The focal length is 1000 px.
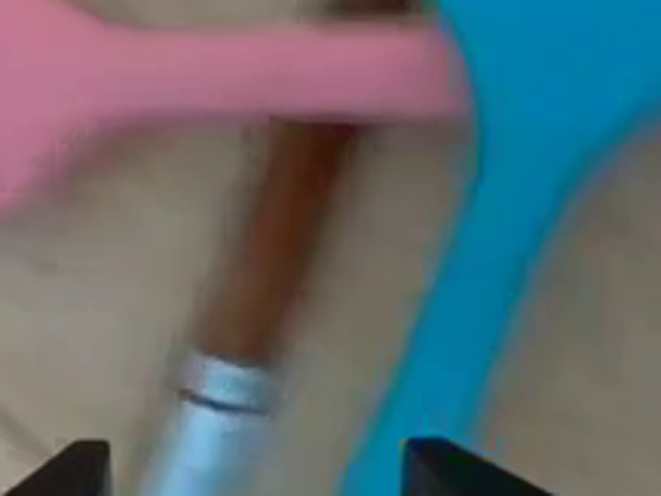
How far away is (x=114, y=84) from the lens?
0.133 metres

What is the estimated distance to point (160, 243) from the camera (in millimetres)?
150

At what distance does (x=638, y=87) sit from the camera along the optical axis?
0.380ft

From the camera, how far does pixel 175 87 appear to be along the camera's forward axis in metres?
0.132

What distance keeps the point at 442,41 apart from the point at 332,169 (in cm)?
2.4

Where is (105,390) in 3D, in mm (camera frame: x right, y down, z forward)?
(-36, 23, 155)

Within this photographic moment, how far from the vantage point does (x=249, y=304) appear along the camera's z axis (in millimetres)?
144

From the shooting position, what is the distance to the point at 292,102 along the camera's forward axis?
13.1 centimetres

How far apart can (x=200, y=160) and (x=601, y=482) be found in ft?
0.238

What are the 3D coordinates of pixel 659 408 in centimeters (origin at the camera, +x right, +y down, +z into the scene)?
(4.3, 2.2, 14.2)

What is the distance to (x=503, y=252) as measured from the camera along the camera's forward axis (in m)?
0.124

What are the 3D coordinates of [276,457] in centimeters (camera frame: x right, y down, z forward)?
(-0.9, 3.2, 15.2)

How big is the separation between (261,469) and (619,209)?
6.3 centimetres

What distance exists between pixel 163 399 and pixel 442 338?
49mm

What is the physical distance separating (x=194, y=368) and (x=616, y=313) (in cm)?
5.9

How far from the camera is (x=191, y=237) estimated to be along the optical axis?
0.488 ft

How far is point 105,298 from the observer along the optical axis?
0.153 meters

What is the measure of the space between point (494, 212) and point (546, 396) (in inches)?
1.37
